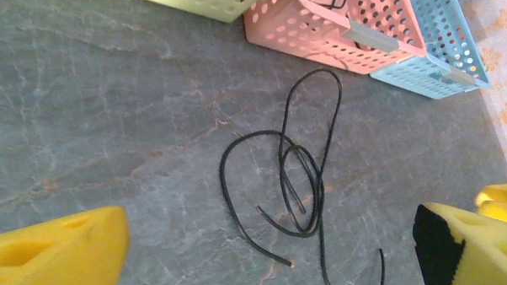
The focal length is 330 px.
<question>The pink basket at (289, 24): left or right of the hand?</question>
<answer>right</answer>
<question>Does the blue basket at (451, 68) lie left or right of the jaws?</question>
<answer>right</answer>
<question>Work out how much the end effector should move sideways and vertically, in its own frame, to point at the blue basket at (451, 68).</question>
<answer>right: 23.2 cm, down: 7.7 cm</answer>
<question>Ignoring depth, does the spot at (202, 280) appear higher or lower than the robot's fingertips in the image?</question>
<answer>lower</answer>
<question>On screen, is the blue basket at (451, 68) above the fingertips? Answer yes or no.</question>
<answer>yes</answer>
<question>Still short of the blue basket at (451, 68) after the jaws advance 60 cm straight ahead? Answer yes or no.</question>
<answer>no</answer>
